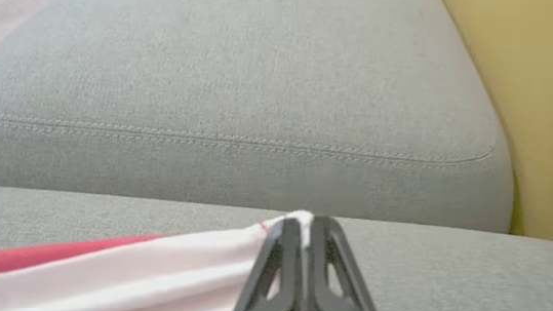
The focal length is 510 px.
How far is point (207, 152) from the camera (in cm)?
44.8
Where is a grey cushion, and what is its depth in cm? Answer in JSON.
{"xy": [241, 73], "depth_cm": 48.9}
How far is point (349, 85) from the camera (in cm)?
49.3
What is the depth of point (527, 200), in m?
0.492
